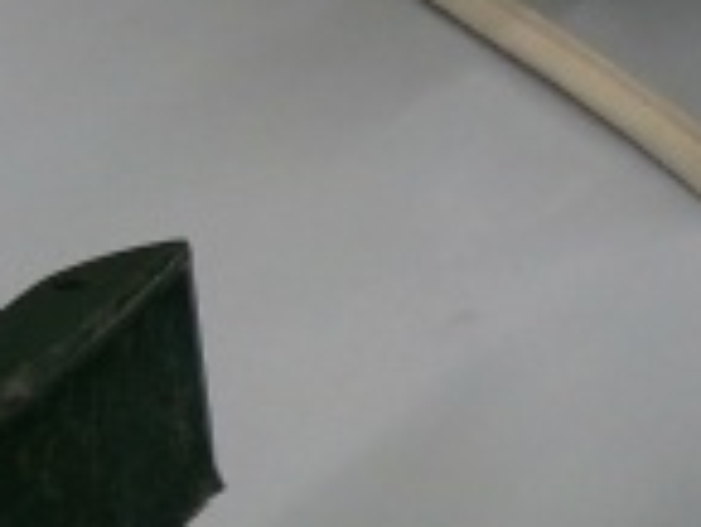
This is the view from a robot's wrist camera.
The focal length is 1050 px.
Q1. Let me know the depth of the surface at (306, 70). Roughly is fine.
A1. 26 cm

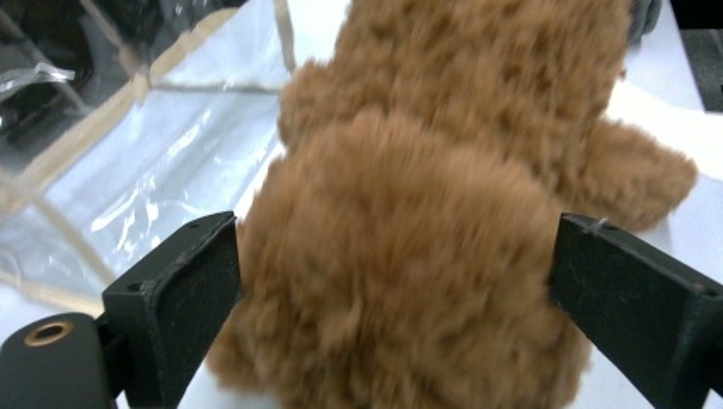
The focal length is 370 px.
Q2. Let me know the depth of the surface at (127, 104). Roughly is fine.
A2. 39 cm

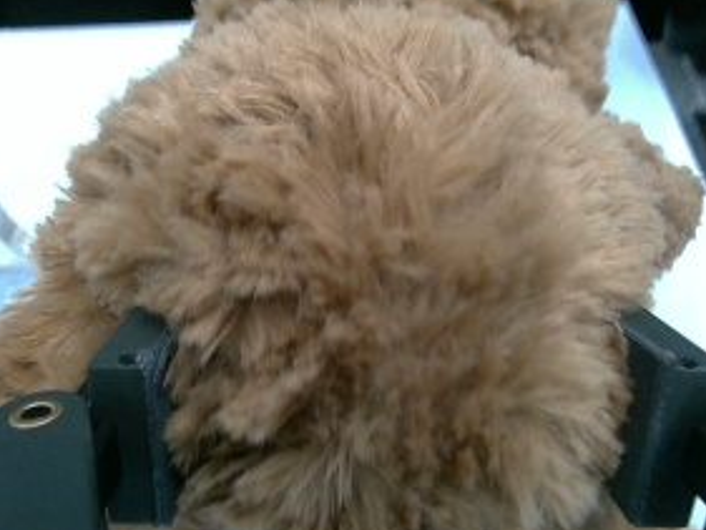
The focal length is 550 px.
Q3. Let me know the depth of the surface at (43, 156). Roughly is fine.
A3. 31 cm

